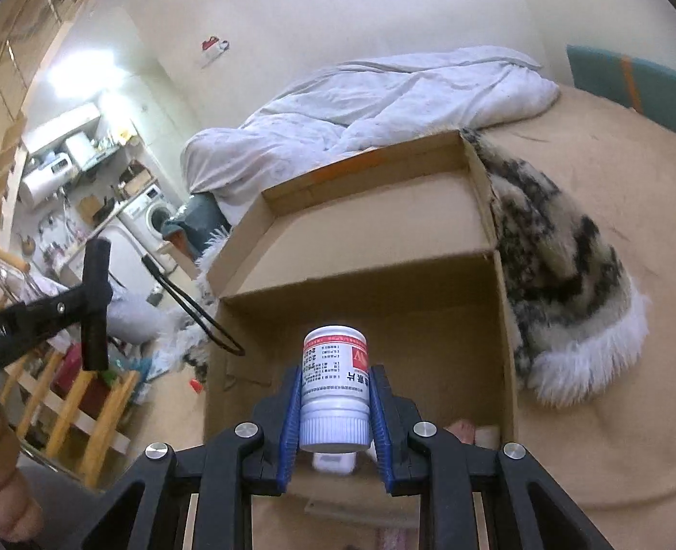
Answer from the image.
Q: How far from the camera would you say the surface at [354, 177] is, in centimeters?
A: Roughly 37.1 centimeters
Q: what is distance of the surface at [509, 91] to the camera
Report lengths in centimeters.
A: Roughly 74.5 centimeters
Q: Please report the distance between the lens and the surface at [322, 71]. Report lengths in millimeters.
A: Roughly 1254 millimeters
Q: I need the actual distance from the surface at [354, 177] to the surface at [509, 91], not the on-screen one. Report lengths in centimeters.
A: Roughly 84.6 centimeters
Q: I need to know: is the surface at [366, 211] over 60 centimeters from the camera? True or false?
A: False
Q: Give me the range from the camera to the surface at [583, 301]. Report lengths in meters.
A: Roughly 0.227 meters
